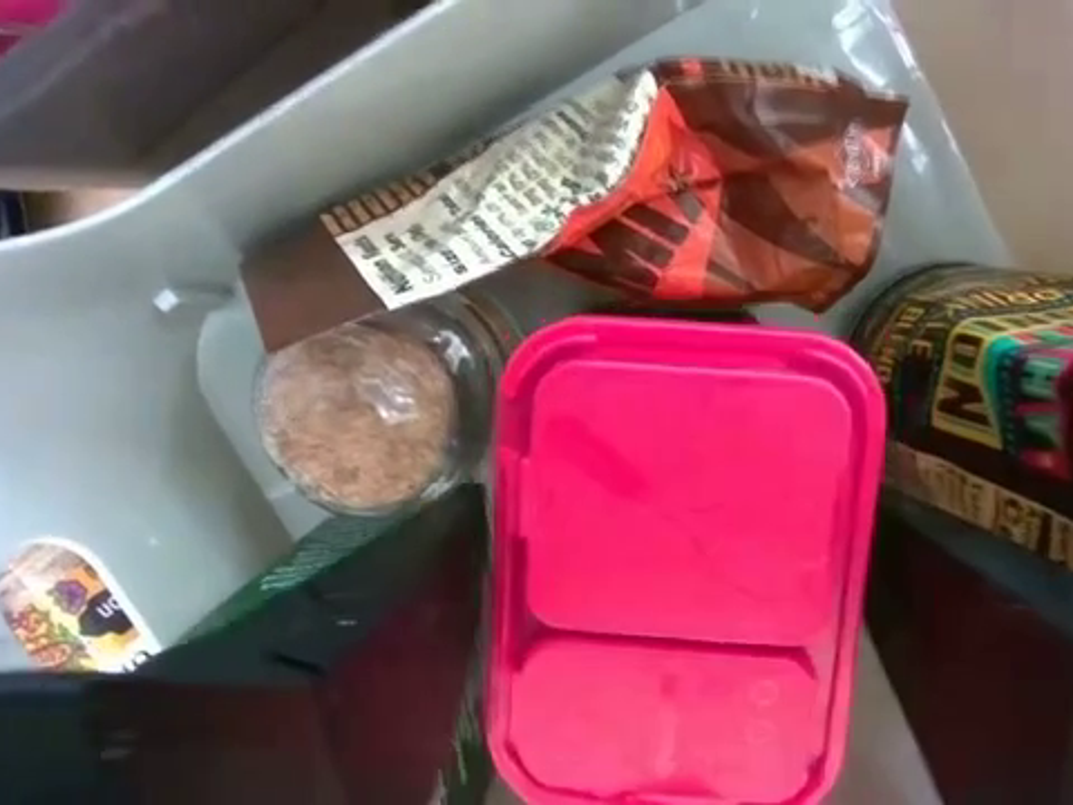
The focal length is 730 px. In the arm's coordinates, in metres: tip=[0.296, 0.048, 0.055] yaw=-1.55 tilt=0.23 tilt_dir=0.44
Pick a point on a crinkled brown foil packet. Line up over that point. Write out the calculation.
Crinkled brown foil packet: pixel (694, 186)
Spot straight below the gripper: (680, 518)
Offset right in the picture: about 0.001 m
Offset up in the picture: about 0.052 m
Picture right, in the arm's axes = (cos(yaw), sin(yaw)) = (cos(-1.55), sin(-1.55)) = (0.021, -1.000)
Picture up, in the arm's axes = (-sin(yaw), cos(yaw)) = (1.000, 0.021)
Move = offset right * picture right + offset up * picture up = 0.001 * (0.021, -1.000) + 0.052 * (1.000, 0.021) = (0.052, 0.000) m
New position = tip + move = (0.296, 0.048) + (0.052, 0.000) = (0.348, 0.048) m
Distance to move = sqrt(0.052^2 + 0.000^2) = 0.052 m
Already lined up (within 0.02 m)? 0.052 >= 0.02, so no
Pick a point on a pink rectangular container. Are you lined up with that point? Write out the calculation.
Pink rectangular container: pixel (694, 432)
Spot straight below the gripper: (680, 518)
Offset right in the picture: about 0.000 m
Offset up in the picture: about 0.019 m
Picture right, in the arm's axes = (cos(yaw), sin(yaw)) = (cos(-1.55), sin(-1.55)) = (0.021, -1.000)
Picture up, in the arm's axes = (-sin(yaw), cos(yaw)) = (1.000, 0.021)
Move = offset right * picture right + offset up * picture up = 0.000 * (0.021, -1.000) + 0.019 * (1.000, 0.021) = (0.019, 0.000) m
New position = tip + move = (0.296, 0.048) + (0.019, 0.000) = (0.315, 0.048) m
Distance to move = sqrt(0.019^2 + 0.000^2) = 0.019 m
Lined up (within 0.02 m)? 0.019 < 0.02, so yes
